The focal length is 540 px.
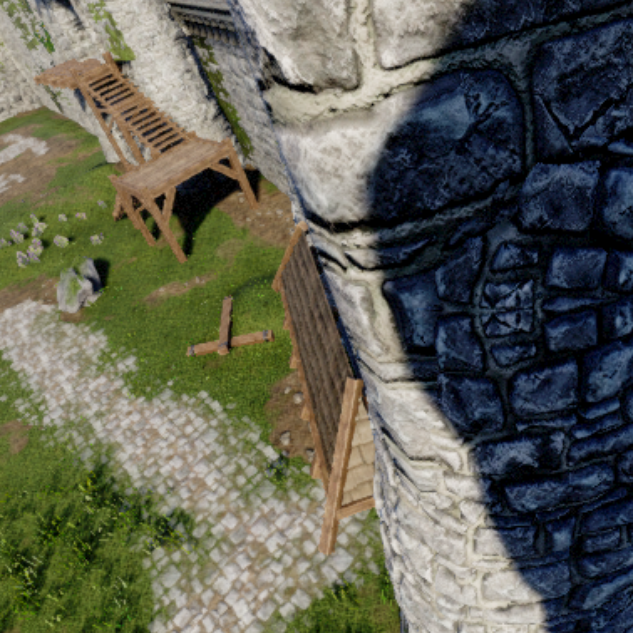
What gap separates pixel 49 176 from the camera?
3810cm

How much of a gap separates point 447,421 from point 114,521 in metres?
12.5

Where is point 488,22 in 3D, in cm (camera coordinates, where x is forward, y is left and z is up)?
(207, -65, 110)

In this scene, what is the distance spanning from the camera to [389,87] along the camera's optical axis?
7.02 ft

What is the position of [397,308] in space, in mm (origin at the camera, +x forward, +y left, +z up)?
(2804, -434, 32)

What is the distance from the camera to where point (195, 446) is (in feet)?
47.8

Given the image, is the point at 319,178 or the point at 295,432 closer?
the point at 319,178

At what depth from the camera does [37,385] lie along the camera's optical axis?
63.2 feet

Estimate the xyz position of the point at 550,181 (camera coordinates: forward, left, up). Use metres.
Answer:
(2.44, -1.08, 0.61)

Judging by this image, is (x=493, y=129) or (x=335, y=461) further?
(x=335, y=461)

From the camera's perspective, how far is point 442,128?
2.26 metres

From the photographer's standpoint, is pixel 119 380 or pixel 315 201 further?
pixel 119 380

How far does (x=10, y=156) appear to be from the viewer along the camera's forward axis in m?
43.2

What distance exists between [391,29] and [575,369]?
2.01m

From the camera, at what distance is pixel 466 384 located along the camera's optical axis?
3.01 m

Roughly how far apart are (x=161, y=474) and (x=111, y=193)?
21139 mm

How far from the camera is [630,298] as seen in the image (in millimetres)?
2809

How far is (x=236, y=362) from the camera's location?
660 inches

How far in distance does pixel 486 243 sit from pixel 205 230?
22353 millimetres

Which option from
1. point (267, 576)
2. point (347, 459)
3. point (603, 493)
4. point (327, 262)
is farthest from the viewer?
point (267, 576)

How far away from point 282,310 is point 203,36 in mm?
12387

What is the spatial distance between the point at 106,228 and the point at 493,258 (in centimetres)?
2833

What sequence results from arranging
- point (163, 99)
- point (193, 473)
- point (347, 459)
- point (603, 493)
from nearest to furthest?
1. point (603, 493)
2. point (347, 459)
3. point (193, 473)
4. point (163, 99)
